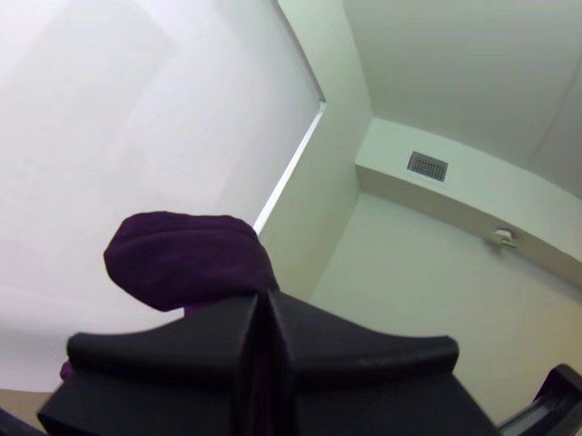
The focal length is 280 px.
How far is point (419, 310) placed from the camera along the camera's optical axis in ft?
5.794

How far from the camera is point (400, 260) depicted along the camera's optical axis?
1.893 metres

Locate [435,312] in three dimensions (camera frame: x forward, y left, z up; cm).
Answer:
(172.8, -105.0, -66.5)

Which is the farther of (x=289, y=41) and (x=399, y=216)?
(x=399, y=216)

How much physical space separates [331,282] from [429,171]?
103.5 centimetres

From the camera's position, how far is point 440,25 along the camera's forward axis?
863mm

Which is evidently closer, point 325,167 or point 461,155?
point 325,167

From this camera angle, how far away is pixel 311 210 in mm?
1386

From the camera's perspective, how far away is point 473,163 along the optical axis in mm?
1520

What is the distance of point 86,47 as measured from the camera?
0.348 metres

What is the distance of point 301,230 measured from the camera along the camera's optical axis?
1.346 metres

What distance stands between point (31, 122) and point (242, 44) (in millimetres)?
588

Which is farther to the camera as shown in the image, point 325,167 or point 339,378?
point 325,167

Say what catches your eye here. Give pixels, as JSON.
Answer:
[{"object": "shirt", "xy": [187, 253]}]

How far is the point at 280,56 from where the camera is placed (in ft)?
2.737

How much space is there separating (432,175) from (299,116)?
3.376 feet

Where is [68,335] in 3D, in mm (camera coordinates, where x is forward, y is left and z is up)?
(495, 560, -304)

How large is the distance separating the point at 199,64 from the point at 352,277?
5.625 feet
